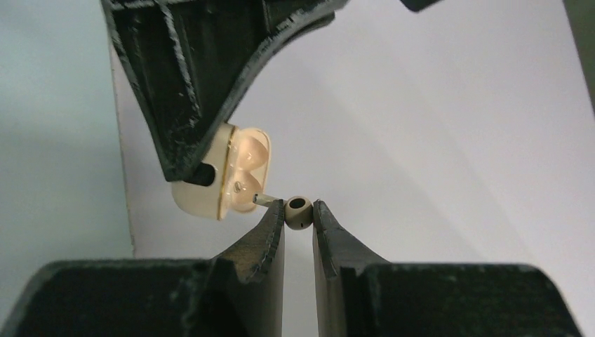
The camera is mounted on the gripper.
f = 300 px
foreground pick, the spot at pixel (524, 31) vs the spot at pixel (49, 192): the spot at pixel (49, 192)
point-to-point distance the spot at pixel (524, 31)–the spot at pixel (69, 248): 90.9 centimeters
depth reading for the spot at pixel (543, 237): 57.3 centimeters
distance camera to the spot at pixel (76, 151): 49.7 centimeters
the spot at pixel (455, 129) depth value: 59.9 centimeters
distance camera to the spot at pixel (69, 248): 44.7 centimeters
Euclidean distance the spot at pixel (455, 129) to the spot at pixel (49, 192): 70.2 centimeters
